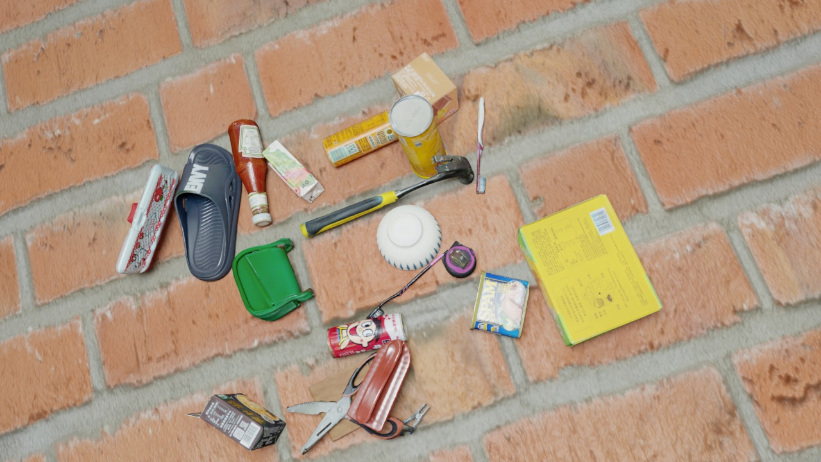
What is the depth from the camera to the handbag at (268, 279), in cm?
105.3
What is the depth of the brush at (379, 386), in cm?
94.6
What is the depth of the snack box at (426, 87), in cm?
107.5
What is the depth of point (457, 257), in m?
1.00
